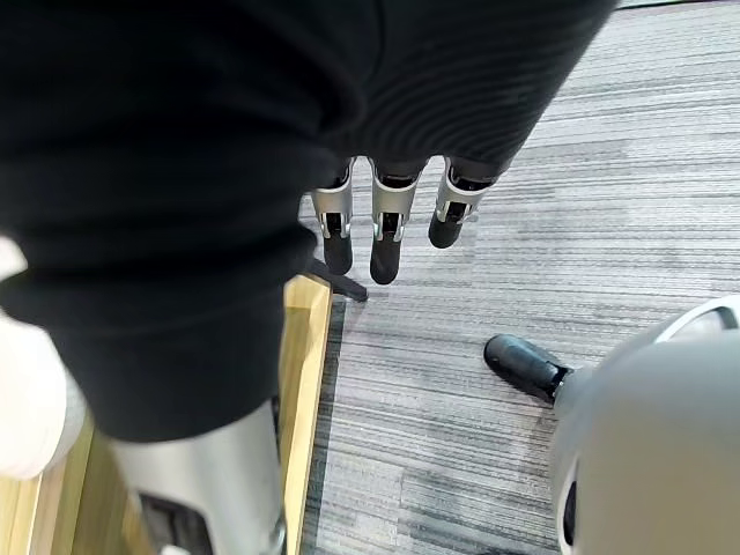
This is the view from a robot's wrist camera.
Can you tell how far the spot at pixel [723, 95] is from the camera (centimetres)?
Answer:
49.7 centimetres
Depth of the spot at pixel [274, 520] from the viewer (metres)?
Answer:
0.069 metres
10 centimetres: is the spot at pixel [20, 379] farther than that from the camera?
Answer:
yes
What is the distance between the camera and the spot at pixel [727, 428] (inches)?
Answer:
4.4 inches
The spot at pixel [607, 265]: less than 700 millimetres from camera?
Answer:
yes
